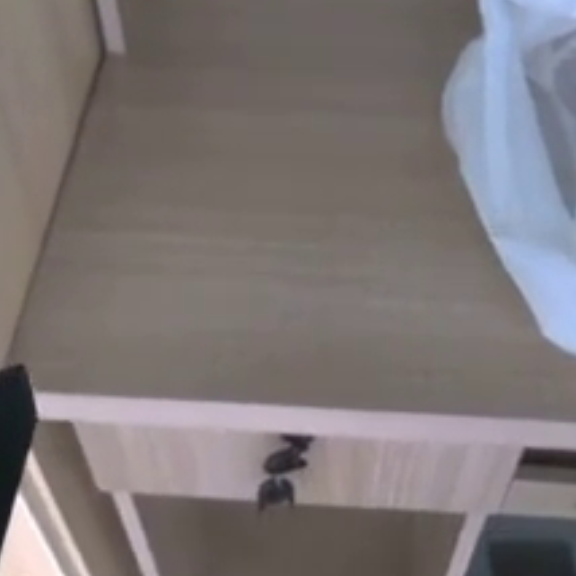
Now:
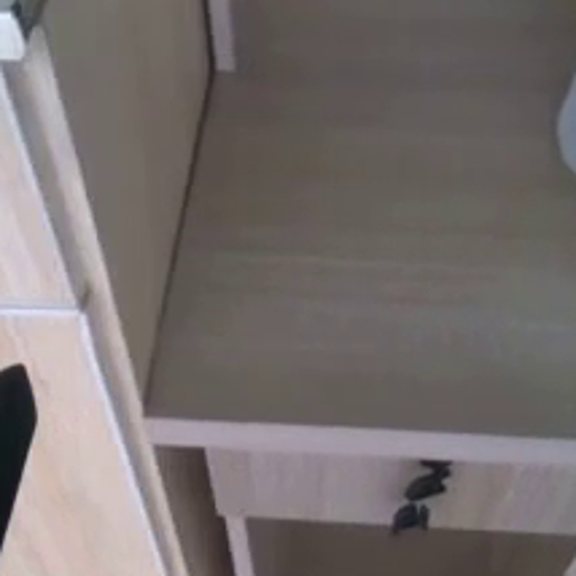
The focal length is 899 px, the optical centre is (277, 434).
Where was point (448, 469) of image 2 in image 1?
[307, 444]
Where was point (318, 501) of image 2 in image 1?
[192, 477]
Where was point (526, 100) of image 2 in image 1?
[412, 84]
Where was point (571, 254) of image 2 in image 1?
[440, 234]
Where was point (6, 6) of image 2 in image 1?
out of view
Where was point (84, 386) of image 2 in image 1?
out of view
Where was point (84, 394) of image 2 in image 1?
out of view
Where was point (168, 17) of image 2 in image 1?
out of view
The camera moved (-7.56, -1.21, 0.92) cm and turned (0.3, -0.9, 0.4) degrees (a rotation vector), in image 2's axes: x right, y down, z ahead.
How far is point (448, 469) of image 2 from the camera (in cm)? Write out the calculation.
Match in image 1: (307, 444)
Lens distortion: small
Corrected for the turn = (307, 444) rotated by (-0.3, 0.9, -0.4) degrees = (321, 448)
Parallax in x = 321 - 448 = -127 px
Pixels from centre = 321 - 277 = 44 px
Depth = (focal length * move right - pixels from centre * move ahead) / parallax = (899 * (-7.56) - 44 * 0.92) / (-127) = (-6796.44 - 40.48) / (-127) = -6836.92 / (-127) = 53.8 cm
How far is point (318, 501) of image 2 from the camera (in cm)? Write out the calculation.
Match in image 1: (192, 477)
Lens distortion: small
Corrected for the turn = (192, 477) rotated by (-0.3, 0.9, -0.4) degrees = (207, 482)
Parallax in x = 207 - 318 = -111 px
Pixels from centre = 207 - 277 = -70 px
Depth = (focal length * move right - pixels from centre * move ahead) / parallax = (899 * (-7.56) - (-70) * 0.92) / (-111) = (-6796.44 - (-64.4)) / (-111) = -6732.04 / (-111) = 60.6 cm
